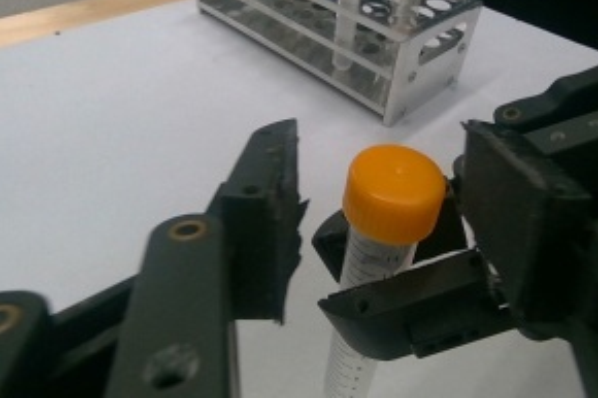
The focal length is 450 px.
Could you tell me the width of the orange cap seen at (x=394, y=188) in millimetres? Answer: 20 mm
